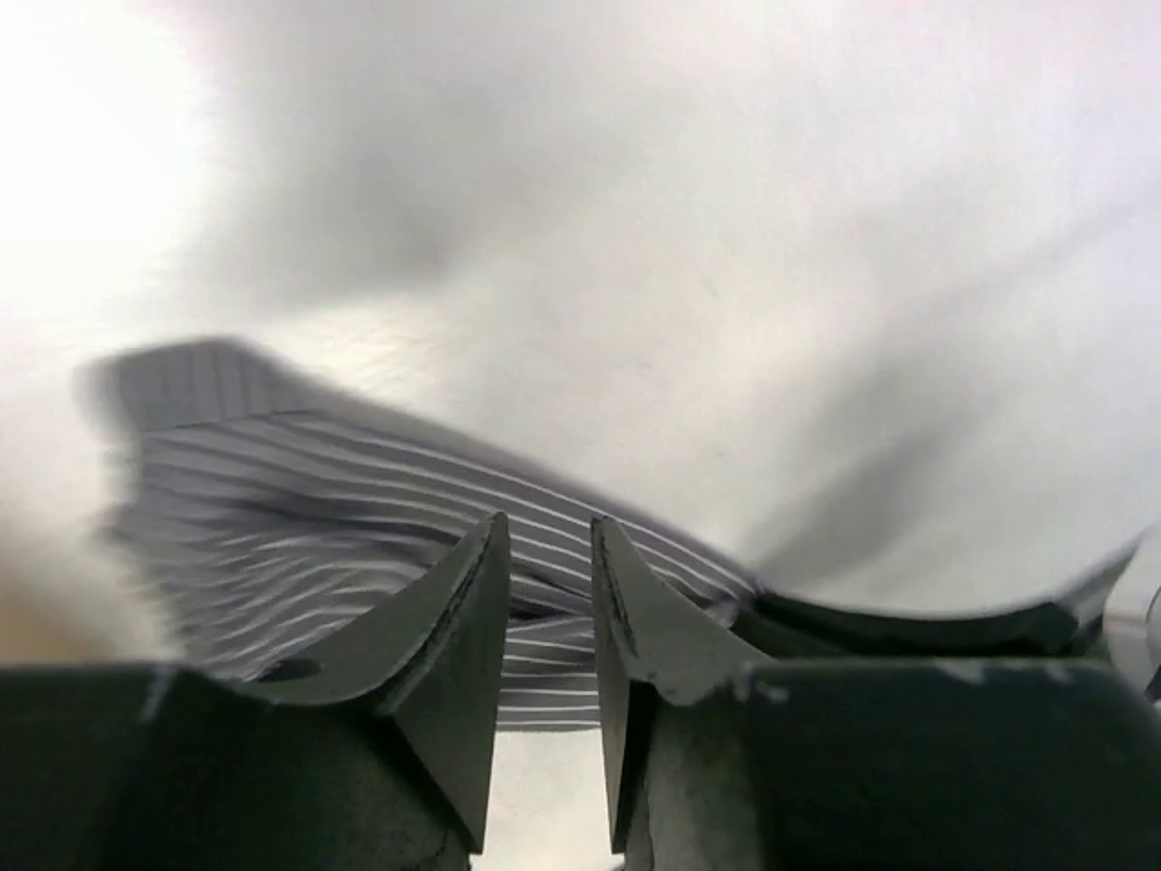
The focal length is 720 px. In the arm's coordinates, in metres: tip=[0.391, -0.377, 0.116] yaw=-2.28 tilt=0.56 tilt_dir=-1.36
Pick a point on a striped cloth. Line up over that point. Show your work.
Striped cloth: at (292, 503)
Where the gripper would land: (460, 374)
Offset right in the picture: about -0.058 m
Offset up in the picture: about -0.038 m
Picture right, in the arm's axes = (cos(yaw), sin(yaw)) = (cos(-2.28), sin(-2.28)) = (-0.651, -0.759)
Picture up, in the arm's axes = (-sin(yaw), cos(yaw)) = (0.759, -0.651)
Move = offset right * picture right + offset up * picture up = -0.058 * (-0.651, -0.759) + (-0.038) * (0.759, -0.651) = (0.009, 0.069) m
New position = tip + move = (0.391, -0.377) + (0.009, 0.069) = (0.400, -0.308) m
Length of the move = sqrt(0.009^2 + 0.069^2) = 0.070 m
Lined up before the move (within 0.02 m)? 0.070 >= 0.02, so no
